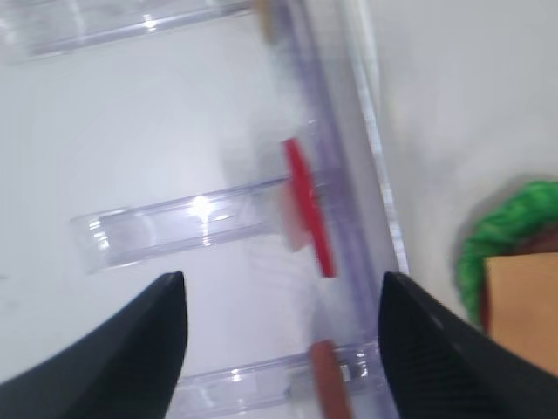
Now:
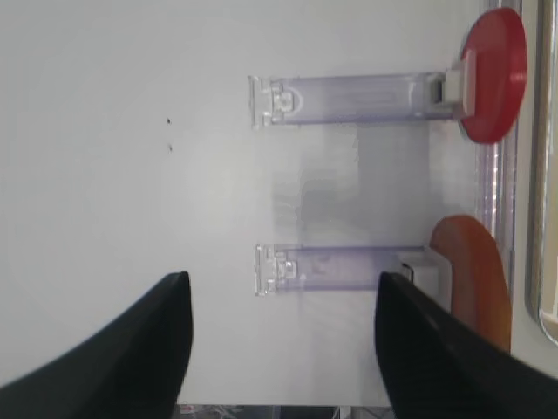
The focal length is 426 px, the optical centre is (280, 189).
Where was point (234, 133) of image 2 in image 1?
[74, 280]
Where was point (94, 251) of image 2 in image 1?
out of view
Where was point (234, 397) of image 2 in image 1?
out of view
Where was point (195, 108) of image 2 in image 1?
[23, 262]
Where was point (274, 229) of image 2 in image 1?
hidden
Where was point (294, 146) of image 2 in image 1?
[144, 282]
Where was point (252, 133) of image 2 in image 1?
[94, 277]
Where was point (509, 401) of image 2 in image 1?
on the gripper
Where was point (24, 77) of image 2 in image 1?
out of view
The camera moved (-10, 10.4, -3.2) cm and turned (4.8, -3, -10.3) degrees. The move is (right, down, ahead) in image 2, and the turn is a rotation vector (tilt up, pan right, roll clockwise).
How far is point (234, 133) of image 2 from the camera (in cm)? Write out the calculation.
Same point in image 1: (74, 280)
Lens distortion: small
Without the rotation = (74, 280) rotated by (-4.8, 3, 10.3) degrees = (82, 279)
Disparity in x = 82 − 234 = -152 px
Pixels from centre = 82 − 280 = -198 px
Depth = (focal length × move right − pixels from centre × move ahead) / disparity = (426 × (-10) − (-198) × (-3.2)) / (-152) = (-4260 − 633.6) / (-152) = -4893.6 / (-152) = 32.2 cm
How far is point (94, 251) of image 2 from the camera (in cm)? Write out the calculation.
Same point in image 1: out of view, so can't triangulate
Depth by eye ≈ 33.9 cm
